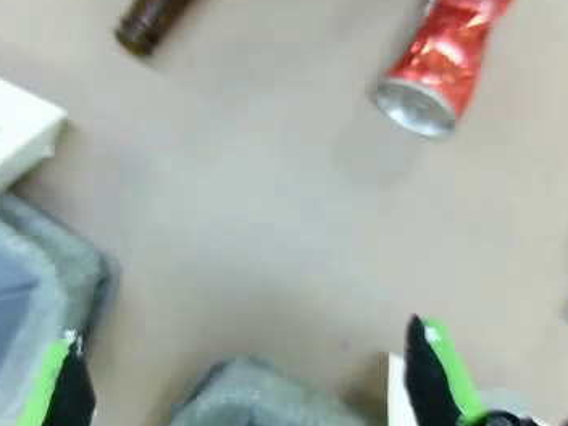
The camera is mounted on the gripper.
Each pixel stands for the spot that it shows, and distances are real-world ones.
Going straight from the point at x=279, y=326 to the point at x=413, y=218 covers 4 inches.
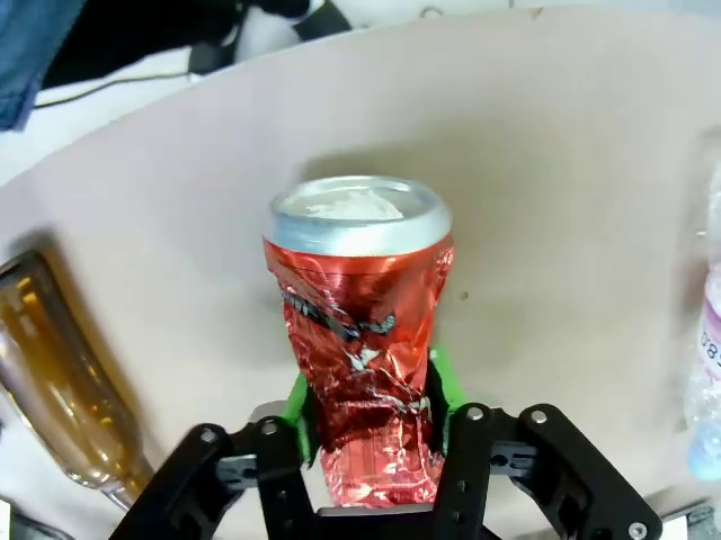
Going straight from the point at x=383, y=321 to the point at x=580, y=27 covers 4 inches.
